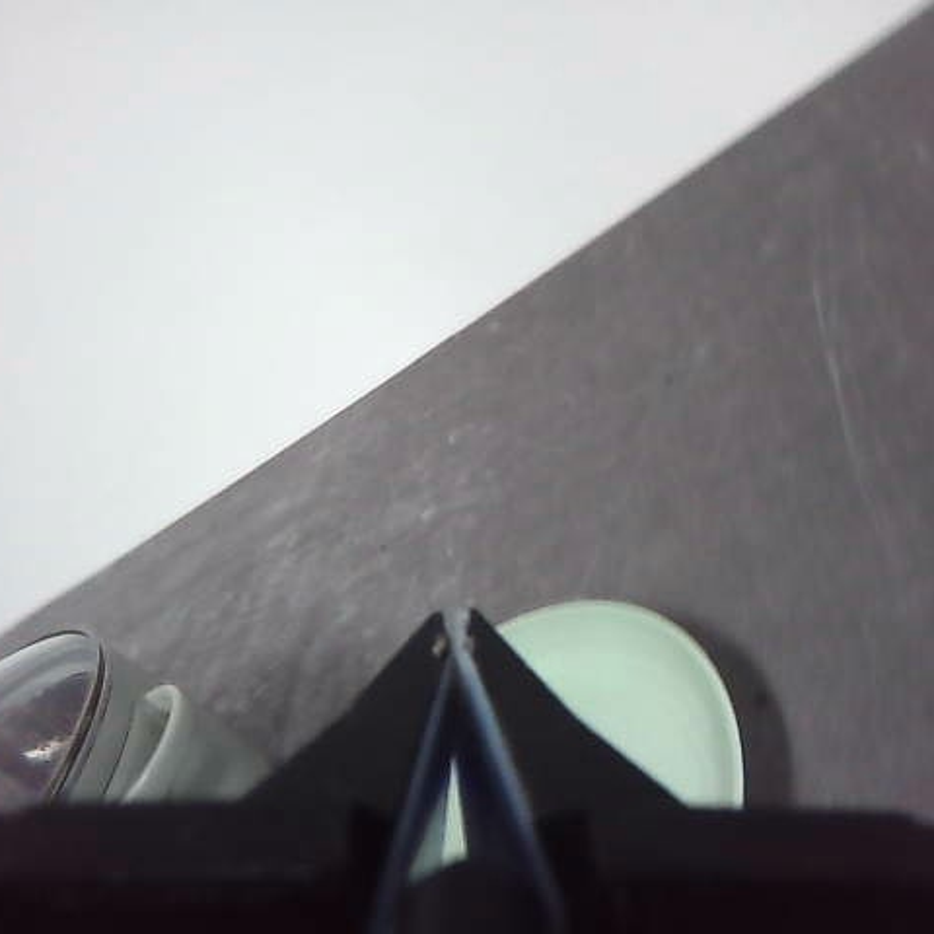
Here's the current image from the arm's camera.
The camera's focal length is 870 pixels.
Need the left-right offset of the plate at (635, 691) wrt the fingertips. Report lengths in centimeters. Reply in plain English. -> To line the gripper up with the plate at (635, 691), it needs to move 7.5cm to the right.
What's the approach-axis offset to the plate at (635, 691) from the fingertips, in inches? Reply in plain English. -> Counting only the direction the gripper points, the plate at (635, 691) is ahead of the jaw tips by 7.4in.
